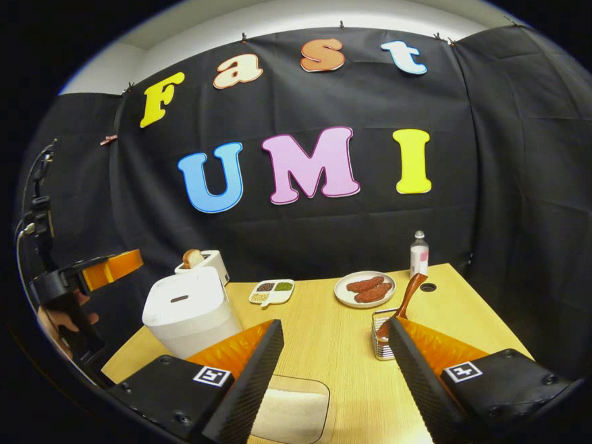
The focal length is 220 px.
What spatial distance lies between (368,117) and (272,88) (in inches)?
16.89

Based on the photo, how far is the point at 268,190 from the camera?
0.86 meters

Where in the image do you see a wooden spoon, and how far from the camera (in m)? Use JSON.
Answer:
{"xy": [409, 293], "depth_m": 0.371}

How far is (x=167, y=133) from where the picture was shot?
30.72 inches

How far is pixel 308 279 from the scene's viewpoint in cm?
92.8

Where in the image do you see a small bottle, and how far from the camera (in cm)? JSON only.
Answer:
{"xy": [418, 253], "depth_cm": 57.9}

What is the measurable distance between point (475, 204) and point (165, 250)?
1.48 meters

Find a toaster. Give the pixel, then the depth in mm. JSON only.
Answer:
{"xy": [203, 259], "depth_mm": 812}

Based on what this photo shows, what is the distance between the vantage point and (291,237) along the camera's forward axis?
2.931ft

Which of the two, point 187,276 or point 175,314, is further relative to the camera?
point 187,276

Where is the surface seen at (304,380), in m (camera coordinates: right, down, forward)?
(-0.003, 0.373, 0.334)

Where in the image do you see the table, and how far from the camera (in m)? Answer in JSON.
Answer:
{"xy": [333, 323], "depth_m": 0.521}

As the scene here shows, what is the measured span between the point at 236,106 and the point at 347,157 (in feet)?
1.76

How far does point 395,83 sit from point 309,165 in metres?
0.58

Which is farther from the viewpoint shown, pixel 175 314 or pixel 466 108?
pixel 466 108

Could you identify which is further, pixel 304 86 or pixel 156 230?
pixel 156 230

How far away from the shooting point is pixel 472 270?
0.75 metres

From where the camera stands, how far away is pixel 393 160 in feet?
2.48

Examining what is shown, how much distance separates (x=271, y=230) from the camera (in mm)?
899

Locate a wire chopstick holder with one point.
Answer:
[381,337]

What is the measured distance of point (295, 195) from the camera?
84.9cm

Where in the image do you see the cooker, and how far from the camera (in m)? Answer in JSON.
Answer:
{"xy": [191, 310], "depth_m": 0.400}

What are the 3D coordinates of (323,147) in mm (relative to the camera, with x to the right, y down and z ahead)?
(98, -327, 785)
